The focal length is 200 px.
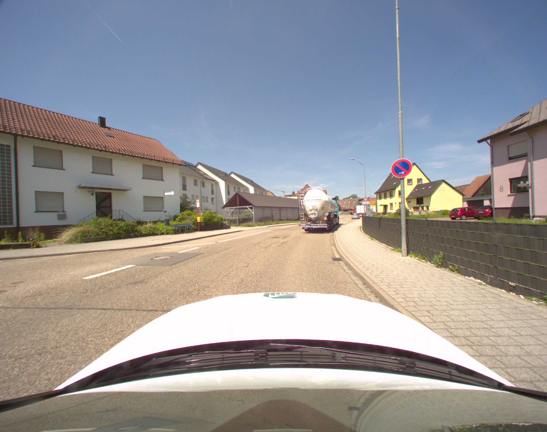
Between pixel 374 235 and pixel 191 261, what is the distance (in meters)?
9.36

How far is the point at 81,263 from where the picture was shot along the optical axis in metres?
6.90

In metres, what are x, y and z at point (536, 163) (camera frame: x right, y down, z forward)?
(18.26, -3.55, 14.43)

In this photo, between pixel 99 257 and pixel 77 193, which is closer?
pixel 99 257

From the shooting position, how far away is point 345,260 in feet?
21.8

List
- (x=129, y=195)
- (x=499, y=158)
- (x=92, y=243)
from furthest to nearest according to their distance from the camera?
1. (x=499, y=158)
2. (x=129, y=195)
3. (x=92, y=243)

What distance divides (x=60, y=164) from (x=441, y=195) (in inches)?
2130

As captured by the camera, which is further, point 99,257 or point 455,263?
point 99,257

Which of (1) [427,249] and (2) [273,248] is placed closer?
(1) [427,249]

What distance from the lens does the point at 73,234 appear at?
11.2 meters

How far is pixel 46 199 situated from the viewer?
1312 centimetres

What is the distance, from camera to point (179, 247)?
10275mm

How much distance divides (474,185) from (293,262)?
7667 centimetres

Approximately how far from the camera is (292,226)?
26.9m

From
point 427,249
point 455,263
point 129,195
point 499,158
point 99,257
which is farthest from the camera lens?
point 499,158

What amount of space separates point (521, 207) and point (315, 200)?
17013mm

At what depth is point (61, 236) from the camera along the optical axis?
12.9m

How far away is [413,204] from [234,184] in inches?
1605

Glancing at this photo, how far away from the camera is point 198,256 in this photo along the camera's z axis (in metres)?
7.82

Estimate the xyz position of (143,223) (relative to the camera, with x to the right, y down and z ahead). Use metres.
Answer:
(-11.40, 0.77, 17.45)

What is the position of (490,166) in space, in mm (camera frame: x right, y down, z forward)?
(19928, -4485, 19116)

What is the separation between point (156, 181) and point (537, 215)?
2971cm

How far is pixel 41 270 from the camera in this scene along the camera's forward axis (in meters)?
5.86
